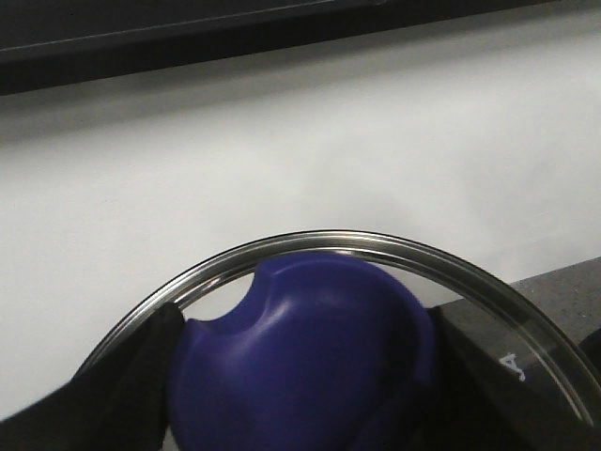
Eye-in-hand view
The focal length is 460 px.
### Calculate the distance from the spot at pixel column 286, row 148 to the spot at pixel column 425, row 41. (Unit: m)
0.133 metres

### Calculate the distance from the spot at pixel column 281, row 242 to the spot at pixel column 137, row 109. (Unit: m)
0.191 metres

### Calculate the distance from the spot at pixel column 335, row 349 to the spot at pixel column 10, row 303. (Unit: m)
0.340 metres

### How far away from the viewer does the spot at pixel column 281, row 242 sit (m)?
0.175 metres

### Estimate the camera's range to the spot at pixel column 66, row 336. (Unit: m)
0.385 metres

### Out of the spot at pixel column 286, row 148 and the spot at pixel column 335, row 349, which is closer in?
the spot at pixel column 335, row 349

